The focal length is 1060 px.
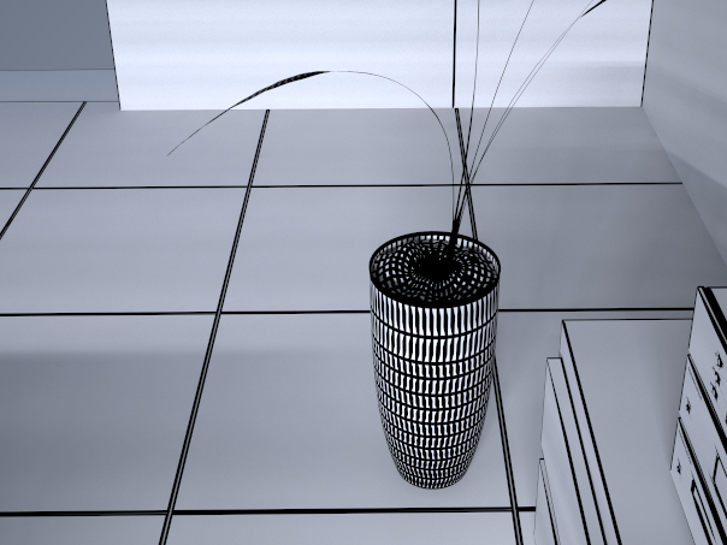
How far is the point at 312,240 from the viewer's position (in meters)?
2.69

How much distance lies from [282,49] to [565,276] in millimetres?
1256

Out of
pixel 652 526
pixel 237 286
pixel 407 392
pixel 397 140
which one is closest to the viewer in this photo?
pixel 652 526

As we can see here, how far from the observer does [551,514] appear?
1613 mm

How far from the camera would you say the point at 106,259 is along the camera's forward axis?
2.63 metres

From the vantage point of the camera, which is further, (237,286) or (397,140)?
(397,140)

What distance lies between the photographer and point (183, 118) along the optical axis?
3325mm

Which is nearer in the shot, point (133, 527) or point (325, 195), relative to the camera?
point (133, 527)

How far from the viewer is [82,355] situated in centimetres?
231

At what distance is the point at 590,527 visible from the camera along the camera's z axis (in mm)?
1324

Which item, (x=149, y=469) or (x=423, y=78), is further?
(x=423, y=78)

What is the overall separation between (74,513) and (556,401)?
907 mm

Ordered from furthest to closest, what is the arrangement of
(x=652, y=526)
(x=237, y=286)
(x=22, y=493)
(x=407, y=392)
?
1. (x=237, y=286)
2. (x=22, y=493)
3. (x=407, y=392)
4. (x=652, y=526)

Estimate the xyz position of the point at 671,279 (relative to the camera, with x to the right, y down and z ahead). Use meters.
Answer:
(0.73, 0.02, 2.50)

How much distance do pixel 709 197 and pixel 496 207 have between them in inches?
21.4

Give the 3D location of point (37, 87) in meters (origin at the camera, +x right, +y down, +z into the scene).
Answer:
(-1.10, -0.63, 3.57)

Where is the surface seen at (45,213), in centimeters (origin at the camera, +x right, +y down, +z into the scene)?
(-84, -16, 283)

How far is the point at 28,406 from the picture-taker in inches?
85.5

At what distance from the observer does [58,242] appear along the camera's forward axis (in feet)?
8.87

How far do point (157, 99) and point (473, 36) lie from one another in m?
1.02

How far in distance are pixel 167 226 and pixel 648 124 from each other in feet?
4.92

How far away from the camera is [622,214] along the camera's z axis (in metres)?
2.76

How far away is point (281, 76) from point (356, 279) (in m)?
1.04
